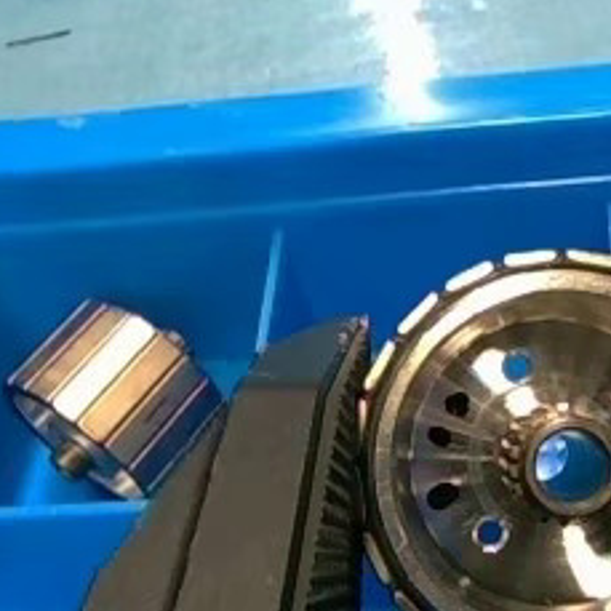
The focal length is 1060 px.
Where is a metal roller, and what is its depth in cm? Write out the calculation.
Location: (116, 398)
Edge pixels: (53, 458), (178, 333)
Size in pixels = sqrt((178 - 53)^2 + (458 - 333)^2) = 177 px
Actual size ≈ 2.8 cm
Depth = focal length * actual size / size in pixels = 1060 * 2.8 / 177 = 16.8 cm
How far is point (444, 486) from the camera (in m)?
0.09
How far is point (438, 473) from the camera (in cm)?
8.8
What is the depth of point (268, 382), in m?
0.08
